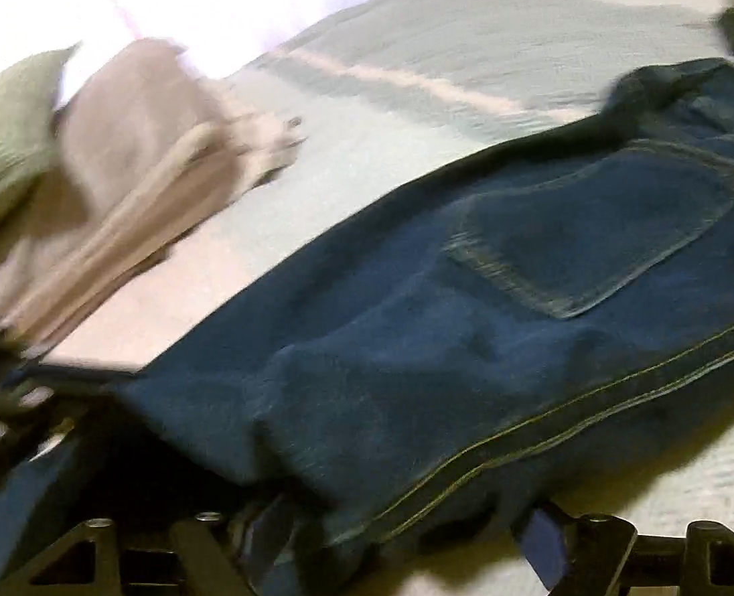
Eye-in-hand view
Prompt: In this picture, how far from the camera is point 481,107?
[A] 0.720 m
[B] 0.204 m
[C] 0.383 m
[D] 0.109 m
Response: C

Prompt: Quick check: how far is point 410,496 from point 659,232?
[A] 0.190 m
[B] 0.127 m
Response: B

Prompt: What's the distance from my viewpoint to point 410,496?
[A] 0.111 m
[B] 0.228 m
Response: A

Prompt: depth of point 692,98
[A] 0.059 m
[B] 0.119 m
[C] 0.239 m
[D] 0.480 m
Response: C

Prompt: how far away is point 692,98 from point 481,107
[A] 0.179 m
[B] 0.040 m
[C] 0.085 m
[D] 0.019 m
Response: A

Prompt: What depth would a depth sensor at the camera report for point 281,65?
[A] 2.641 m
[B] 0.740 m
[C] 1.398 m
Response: B

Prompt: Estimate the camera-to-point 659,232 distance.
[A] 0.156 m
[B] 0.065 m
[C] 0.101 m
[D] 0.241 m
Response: A

